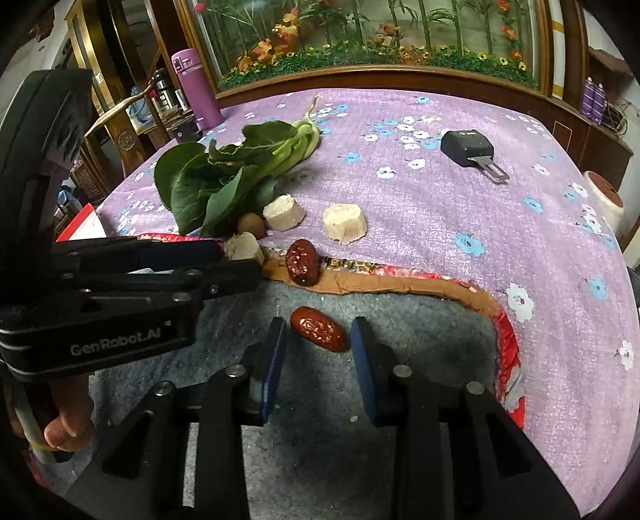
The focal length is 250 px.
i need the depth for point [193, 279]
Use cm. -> About 9.2 cm.
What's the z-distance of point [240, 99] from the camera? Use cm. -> About 111.4 cm.
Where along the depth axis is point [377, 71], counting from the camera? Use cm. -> About 80.9 cm.
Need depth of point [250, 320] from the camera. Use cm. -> About 14.1 cm.
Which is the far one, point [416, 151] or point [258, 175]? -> Point [416, 151].
